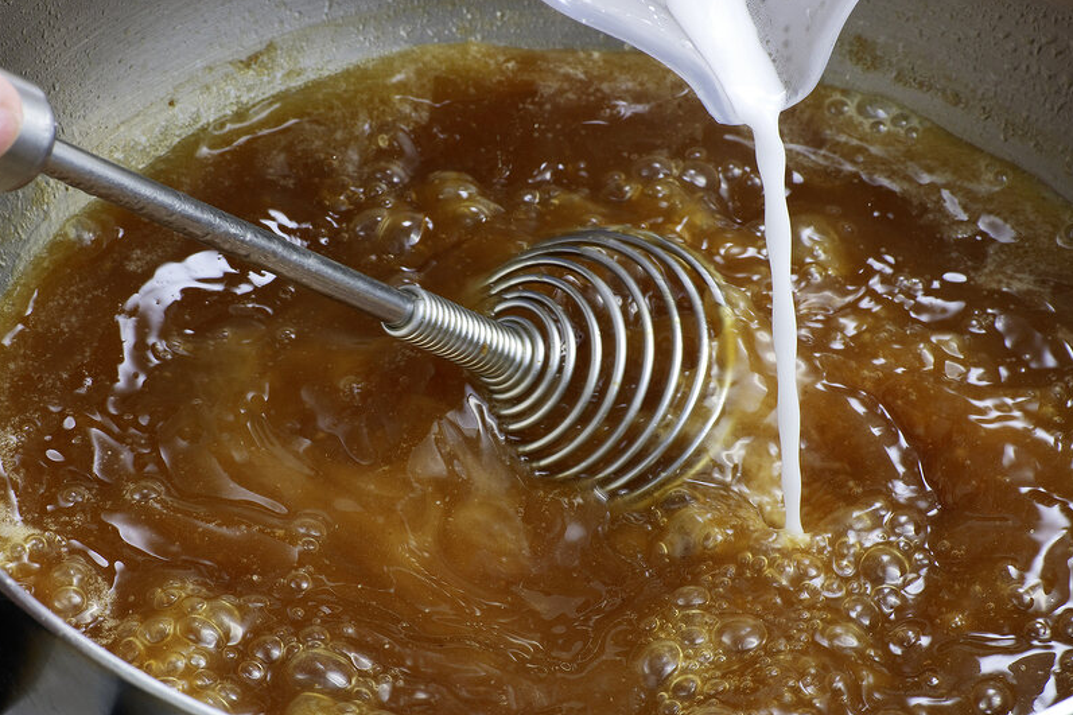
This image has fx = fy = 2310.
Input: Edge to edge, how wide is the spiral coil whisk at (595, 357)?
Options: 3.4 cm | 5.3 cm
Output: 5.3 cm
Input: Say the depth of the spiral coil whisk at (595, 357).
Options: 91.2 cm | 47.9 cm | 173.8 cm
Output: 47.9 cm
